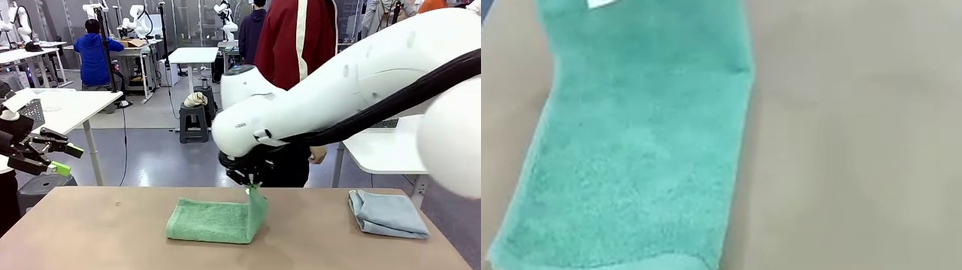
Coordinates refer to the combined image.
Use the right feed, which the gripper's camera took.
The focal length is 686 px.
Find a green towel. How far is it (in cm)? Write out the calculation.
Location: (644, 129)
Opposite edges: (547, 99), (744, 127)
Apparent span = sqrt((744 - 547)^2 + (127 - 99)^2) = 199 px
Physical span ≈ 17.2 cm
Depth = focal length * physical span / apparent span = 686 * 17.2 / 199 = 59.3 cm
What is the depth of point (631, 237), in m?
0.493
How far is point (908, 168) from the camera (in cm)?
51.3
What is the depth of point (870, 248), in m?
0.473
